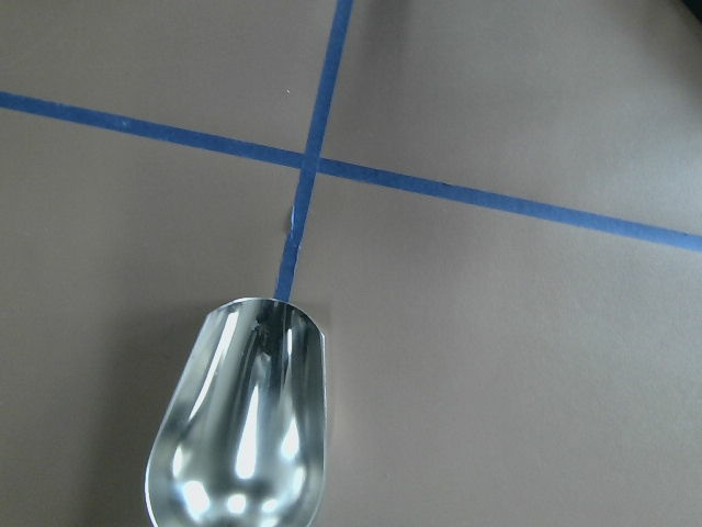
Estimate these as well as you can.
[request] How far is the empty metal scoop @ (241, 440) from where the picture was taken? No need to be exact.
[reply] approx. 30 centimetres
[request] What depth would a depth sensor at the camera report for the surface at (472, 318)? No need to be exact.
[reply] approx. 33 centimetres
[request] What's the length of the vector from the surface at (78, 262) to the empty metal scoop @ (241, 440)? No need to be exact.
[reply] approx. 15 centimetres
